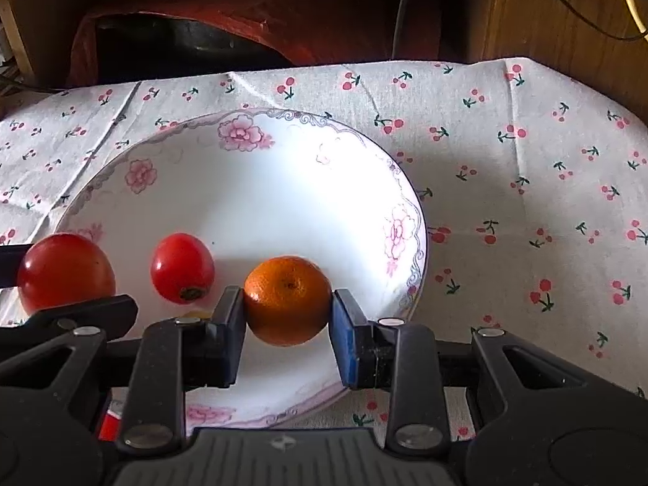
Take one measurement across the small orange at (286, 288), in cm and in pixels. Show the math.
Actual span ≈ 2.8 cm
Edge pixels: (284, 255), (292, 345)
Apparent span = √((292 - 284)² + (345 - 255)²) = 90 px
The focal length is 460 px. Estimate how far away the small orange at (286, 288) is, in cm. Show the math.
Distance from the camera = focal length × actual span / apparent span = 460 × 2.8 / 90 = 14.3 cm
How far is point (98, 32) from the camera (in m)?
0.402
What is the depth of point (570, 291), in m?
0.191
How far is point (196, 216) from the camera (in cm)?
25.3
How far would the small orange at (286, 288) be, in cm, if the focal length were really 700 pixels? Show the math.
Distance from the camera = focal length × actual span / apparent span = 700 × 2.8 / 90 = 21.8 cm
